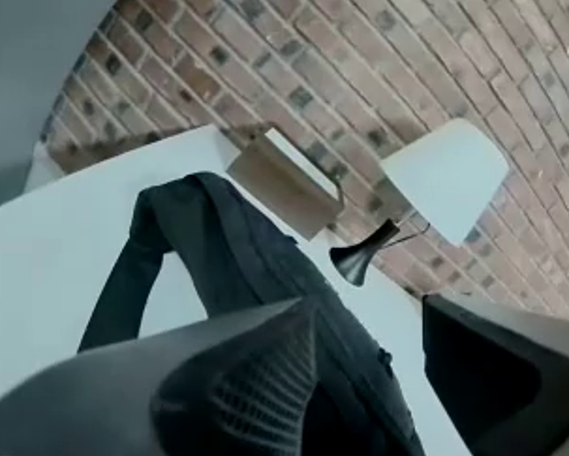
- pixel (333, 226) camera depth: 0.664 m
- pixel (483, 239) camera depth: 0.640 m
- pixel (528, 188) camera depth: 0.553 m
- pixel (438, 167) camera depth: 0.390 m
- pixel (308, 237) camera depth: 0.540 m
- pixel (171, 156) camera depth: 0.418 m
